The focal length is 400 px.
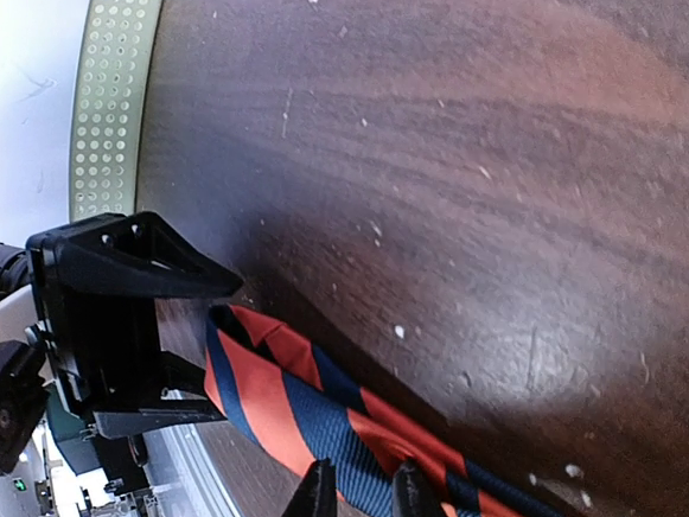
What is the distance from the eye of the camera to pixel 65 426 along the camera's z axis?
2.080 feet

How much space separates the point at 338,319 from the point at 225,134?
121 mm

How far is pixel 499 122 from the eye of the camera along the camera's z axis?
0.075 m

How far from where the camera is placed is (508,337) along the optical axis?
7.7 cm

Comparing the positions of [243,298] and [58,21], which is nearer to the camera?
[243,298]

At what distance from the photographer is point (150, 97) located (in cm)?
36.7

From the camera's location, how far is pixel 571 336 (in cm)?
6.6

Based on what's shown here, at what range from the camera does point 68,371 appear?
0.531ft

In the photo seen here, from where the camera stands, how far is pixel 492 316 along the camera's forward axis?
0.080m

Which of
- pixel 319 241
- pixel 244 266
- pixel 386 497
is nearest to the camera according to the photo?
pixel 386 497

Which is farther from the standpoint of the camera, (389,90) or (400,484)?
(389,90)

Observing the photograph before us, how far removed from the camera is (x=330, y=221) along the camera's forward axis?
0.123m

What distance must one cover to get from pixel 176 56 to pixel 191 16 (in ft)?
0.138

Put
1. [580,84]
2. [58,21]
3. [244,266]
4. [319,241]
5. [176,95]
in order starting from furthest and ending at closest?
[58,21], [176,95], [244,266], [319,241], [580,84]

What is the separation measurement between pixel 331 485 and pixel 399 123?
0.088m

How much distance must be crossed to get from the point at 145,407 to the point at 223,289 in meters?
0.078

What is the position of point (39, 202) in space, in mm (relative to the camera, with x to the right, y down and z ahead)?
(-497, -92, 522)

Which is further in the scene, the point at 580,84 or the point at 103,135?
the point at 103,135

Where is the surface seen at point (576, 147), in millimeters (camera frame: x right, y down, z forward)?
(42, -20, 62)

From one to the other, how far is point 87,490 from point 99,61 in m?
3.607

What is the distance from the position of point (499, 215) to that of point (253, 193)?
4.53 inches

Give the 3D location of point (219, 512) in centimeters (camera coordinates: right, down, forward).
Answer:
(-10.0, 20.1, 26.5)

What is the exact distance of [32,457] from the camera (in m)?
2.710
